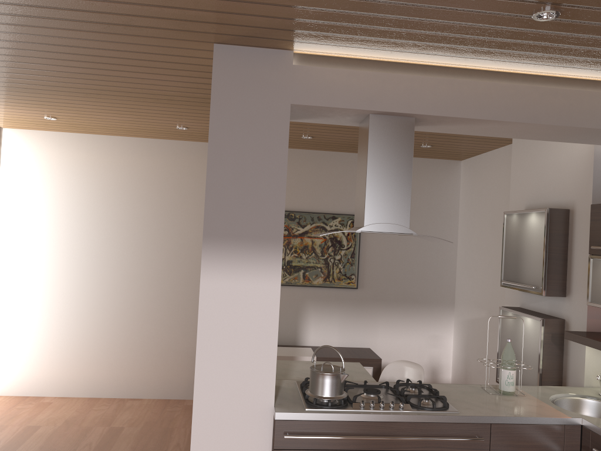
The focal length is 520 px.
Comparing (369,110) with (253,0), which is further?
(369,110)

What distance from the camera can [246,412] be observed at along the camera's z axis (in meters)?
2.59

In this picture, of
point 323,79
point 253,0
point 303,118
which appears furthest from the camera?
point 303,118

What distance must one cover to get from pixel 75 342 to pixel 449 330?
3.97 m

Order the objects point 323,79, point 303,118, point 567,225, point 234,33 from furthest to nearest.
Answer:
point 567,225, point 303,118, point 323,79, point 234,33

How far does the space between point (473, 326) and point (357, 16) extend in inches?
154

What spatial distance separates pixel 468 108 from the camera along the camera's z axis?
2733 millimetres

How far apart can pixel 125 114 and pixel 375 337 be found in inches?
133

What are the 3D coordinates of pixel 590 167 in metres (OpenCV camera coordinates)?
(1.87, -0.37, 3.36)

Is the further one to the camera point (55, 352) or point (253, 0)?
point (55, 352)

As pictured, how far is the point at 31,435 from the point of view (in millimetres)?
4307

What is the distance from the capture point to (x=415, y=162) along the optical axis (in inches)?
226

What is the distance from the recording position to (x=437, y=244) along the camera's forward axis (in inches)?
226

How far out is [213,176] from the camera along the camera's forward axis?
2588 mm

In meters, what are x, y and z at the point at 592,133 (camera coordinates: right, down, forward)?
(1.64, -0.52, 2.93)

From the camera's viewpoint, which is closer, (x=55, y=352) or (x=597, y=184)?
(x=597, y=184)

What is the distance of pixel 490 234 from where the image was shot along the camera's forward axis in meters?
5.00

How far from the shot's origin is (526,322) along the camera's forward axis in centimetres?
373

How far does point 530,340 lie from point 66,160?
460 centimetres

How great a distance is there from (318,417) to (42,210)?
403 cm

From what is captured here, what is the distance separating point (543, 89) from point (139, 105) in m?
2.82

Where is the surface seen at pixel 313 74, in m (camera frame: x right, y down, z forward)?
(0.07, -0.77, 2.65)

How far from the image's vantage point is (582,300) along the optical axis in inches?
133
